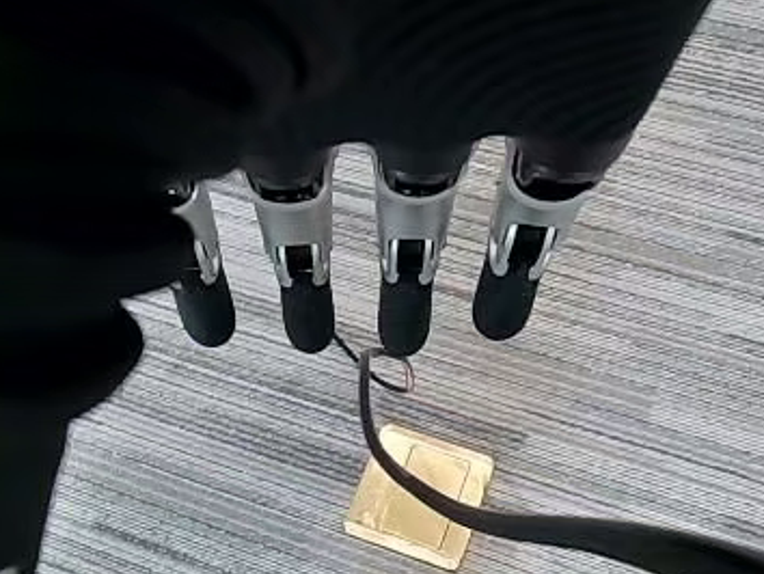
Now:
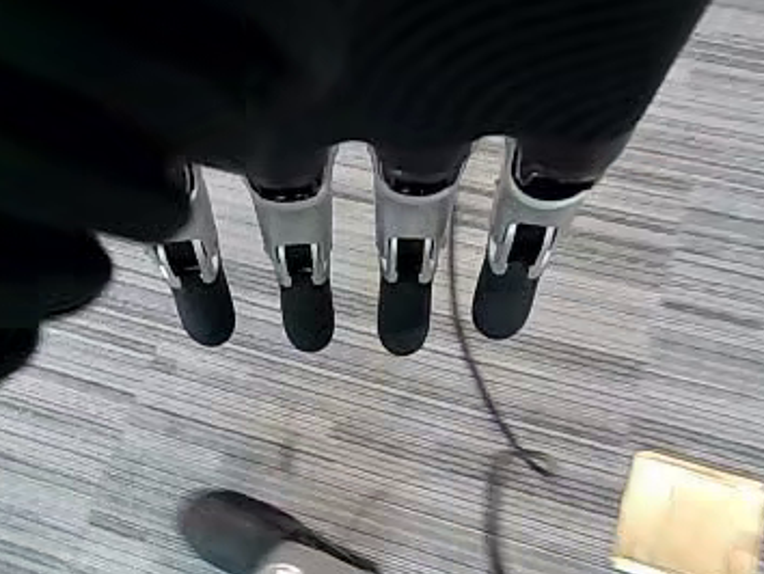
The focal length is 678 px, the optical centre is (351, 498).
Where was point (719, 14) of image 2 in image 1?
hidden
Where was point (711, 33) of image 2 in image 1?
hidden
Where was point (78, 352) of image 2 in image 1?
out of view
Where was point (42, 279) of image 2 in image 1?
on the gripper
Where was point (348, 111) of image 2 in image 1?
on the gripper
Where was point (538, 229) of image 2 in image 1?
on the gripper
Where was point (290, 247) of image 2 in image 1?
on the gripper
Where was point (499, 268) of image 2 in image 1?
on the gripper
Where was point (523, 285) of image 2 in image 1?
on the gripper
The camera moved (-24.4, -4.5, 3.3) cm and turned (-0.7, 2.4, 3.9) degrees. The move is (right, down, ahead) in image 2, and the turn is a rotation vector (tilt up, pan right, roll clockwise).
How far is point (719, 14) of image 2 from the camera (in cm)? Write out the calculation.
In image 1: hidden, so can't triangulate
Depth ≈ 62.5 cm
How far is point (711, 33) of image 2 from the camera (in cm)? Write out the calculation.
In image 1: hidden, so can't triangulate
Depth ≈ 62.3 cm
